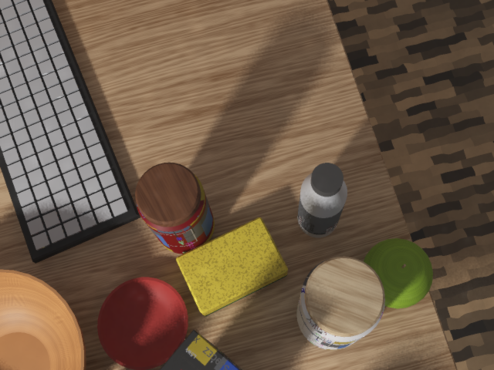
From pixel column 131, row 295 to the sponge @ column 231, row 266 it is 11.9 cm.
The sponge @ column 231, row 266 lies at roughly 69.2 cm from the camera.
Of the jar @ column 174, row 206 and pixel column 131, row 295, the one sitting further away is pixel column 131, row 295.
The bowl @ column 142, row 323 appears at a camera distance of 70.6 cm.
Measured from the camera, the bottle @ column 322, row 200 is 61.7 cm away.
